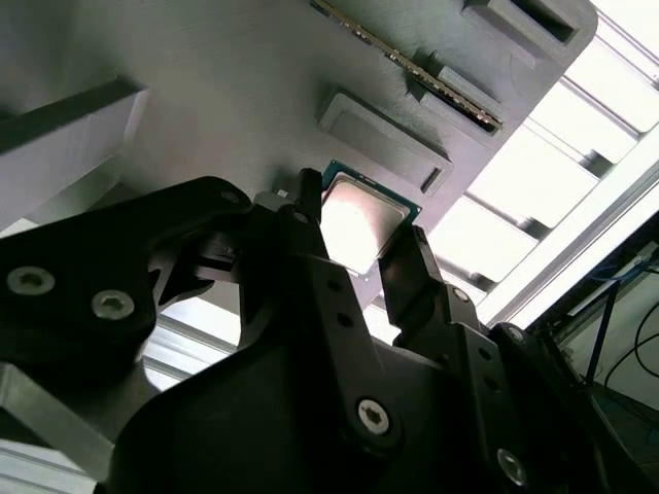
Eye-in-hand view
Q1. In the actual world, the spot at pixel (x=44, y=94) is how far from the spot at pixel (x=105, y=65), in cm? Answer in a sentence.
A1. Between the spot at pixel (x=44, y=94) and the spot at pixel (x=105, y=65), the distance is 3 cm.

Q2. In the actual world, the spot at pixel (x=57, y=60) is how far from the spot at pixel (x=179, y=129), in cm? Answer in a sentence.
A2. Between the spot at pixel (x=57, y=60) and the spot at pixel (x=179, y=129), the distance is 5 cm.

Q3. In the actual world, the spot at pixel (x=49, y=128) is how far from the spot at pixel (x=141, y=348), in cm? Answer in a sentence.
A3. Between the spot at pixel (x=49, y=128) and the spot at pixel (x=141, y=348), the distance is 9 cm.

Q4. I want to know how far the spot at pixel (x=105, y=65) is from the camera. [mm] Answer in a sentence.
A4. Seen from the camera, the spot at pixel (x=105, y=65) lies at a depth of 164 mm.

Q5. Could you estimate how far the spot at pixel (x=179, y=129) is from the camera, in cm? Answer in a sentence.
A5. The camera is separated from the spot at pixel (x=179, y=129) by 18 cm.

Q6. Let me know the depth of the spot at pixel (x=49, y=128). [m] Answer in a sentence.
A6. Measured from the camera, the spot at pixel (x=49, y=128) is 0.12 m away.

